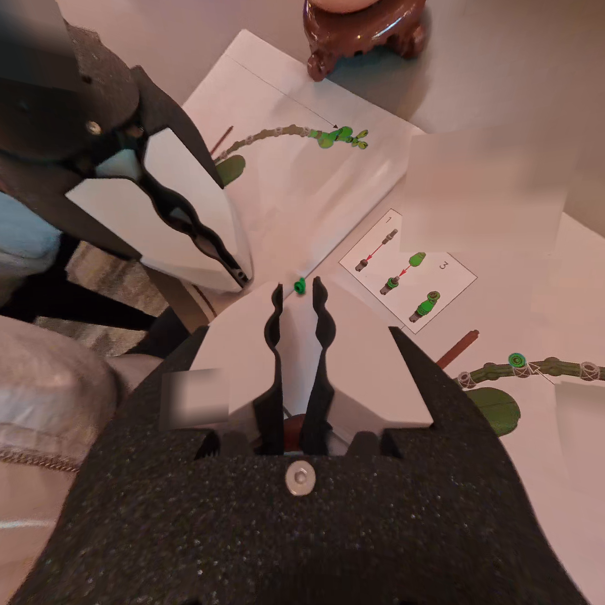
### Distance to point (178,13) exceeds distance to point (458,63) by how much?
9.8 cm.

### Judging from the image, how far is point (458,63) from point (281,166)?
11.8 cm.

### How far off is point (178,13) from point (358,212)?
28.8 cm.

### How far away from the viewer does point (420,329) sit?
13.3 cm.

### Please give distance of point (541,2) from point (583,369).
19.3 cm.

### What depth would a depth sensor at the camera report for point (583,369)?
11.0 cm.

### Which is the more faraway one, point (358,212) or point (281,166)?
Point (281,166).

### Find the distance between point (541,2) and the camera.
13.7 cm.

